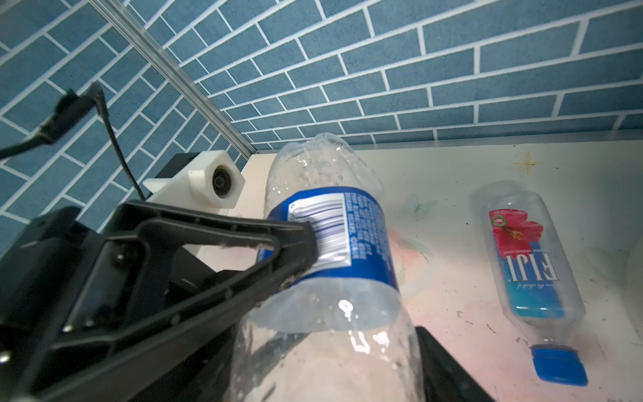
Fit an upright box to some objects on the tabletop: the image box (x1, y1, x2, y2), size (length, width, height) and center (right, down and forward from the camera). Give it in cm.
- Fiji water bottle: [483, 192, 588, 386]; [16.9, 5.6, 5.5]; [20.6, 7.1, 22.3] cm

